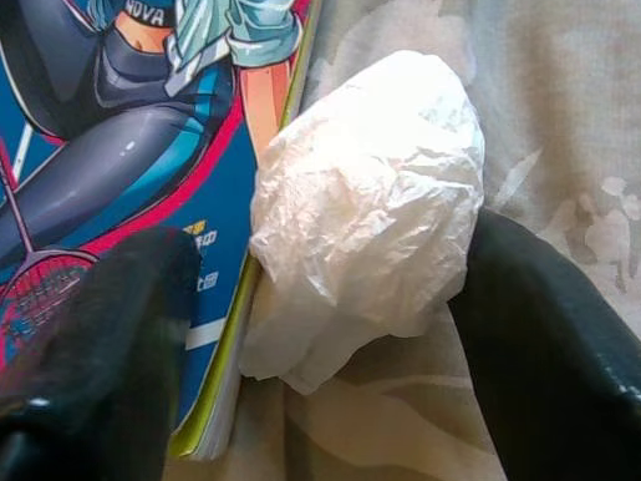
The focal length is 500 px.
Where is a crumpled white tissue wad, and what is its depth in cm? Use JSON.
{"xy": [369, 208], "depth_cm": 7.7}
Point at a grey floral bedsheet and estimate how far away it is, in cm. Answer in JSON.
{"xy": [581, 145], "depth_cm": 11.3}
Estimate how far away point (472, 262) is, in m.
0.087
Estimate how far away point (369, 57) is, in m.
0.122
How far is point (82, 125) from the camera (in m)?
0.128
